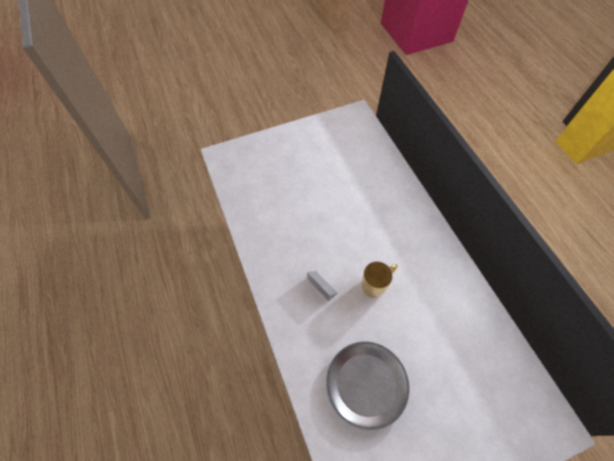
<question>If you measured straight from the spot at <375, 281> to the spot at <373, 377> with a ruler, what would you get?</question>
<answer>~10.2 inches.</answer>
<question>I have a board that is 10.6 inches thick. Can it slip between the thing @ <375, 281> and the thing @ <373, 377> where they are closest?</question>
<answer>No.</answer>
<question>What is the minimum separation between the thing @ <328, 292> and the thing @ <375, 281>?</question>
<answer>~2.7 inches.</answer>
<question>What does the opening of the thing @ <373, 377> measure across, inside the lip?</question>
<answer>~7.9 inches.</answer>
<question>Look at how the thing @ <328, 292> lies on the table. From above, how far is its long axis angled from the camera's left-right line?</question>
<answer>~48°.</answer>
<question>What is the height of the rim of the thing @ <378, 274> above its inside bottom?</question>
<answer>~3.5 inches.</answer>
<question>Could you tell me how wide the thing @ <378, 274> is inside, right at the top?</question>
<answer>~2.9 inches.</answer>
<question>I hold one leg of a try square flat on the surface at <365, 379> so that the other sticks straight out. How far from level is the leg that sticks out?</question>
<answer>~90°.</answer>
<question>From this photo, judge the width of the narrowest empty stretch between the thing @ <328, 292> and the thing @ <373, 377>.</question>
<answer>~5.2 inches.</answer>
